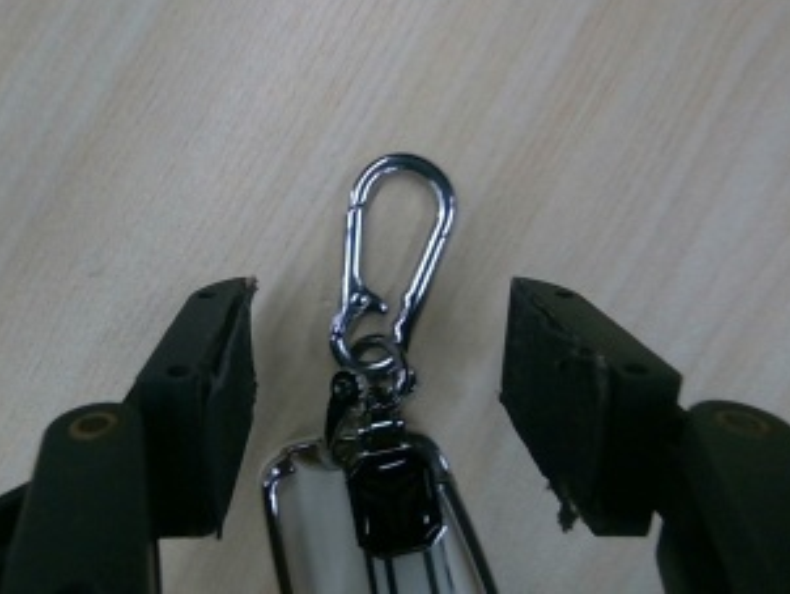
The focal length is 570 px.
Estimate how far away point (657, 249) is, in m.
0.122
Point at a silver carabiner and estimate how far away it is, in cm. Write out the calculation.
Position in the image: (364, 302)
Endpoints: (342, 257), (432, 273)
Span in pixels = sqrt((432 - 342)^2 + (273 - 257)^2) = 91 px
True span ≈ 1.9 cm
Depth = focal length * true span / span in pixels = 570 * 1.9 / 91 = 11.9 cm
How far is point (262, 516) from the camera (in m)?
0.117
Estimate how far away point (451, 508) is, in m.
0.092
